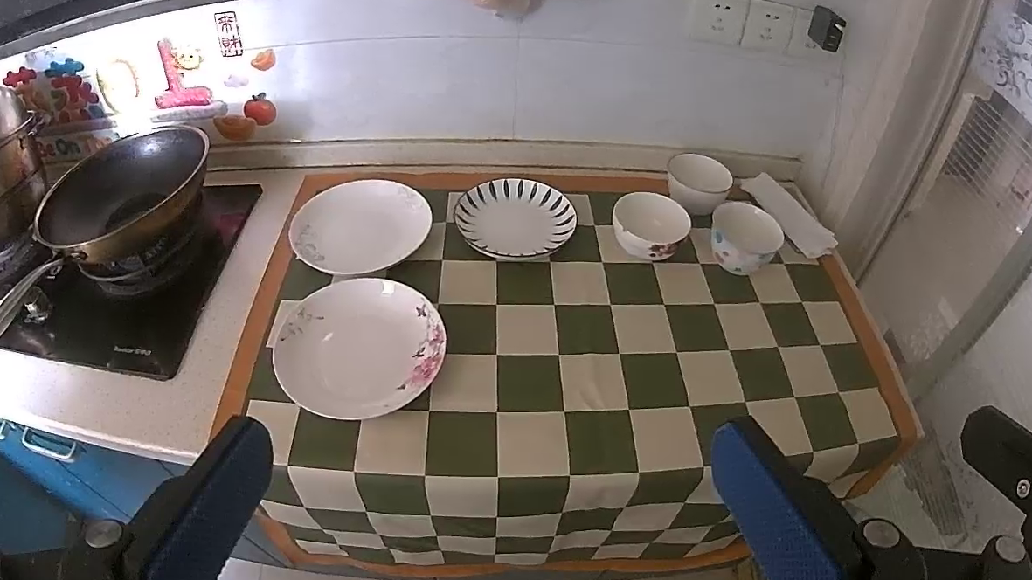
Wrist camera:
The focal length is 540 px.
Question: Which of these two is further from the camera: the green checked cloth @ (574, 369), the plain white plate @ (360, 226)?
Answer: The plain white plate, by depth.

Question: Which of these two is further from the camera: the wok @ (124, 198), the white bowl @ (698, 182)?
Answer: The white bowl, by depth.

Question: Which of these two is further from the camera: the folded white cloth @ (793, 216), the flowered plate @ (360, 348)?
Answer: The folded white cloth, by depth.

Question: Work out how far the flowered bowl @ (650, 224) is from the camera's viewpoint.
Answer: The depth is 79.6 centimeters.

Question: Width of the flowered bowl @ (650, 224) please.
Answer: Just about 11.6 centimeters.

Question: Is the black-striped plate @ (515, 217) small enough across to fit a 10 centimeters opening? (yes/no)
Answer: No

